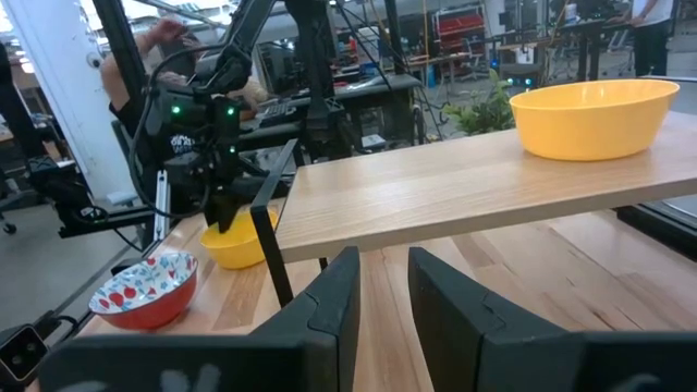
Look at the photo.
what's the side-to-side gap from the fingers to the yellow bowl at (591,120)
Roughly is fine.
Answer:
17 centimetres right
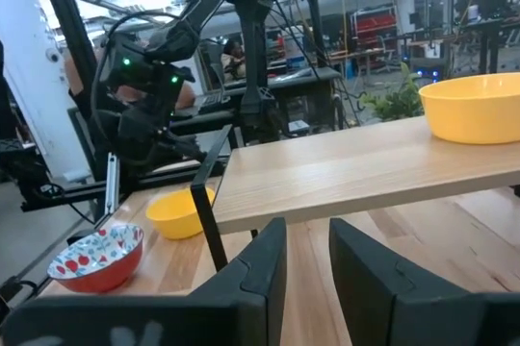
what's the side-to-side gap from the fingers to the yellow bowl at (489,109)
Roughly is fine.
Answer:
17 centimetres right
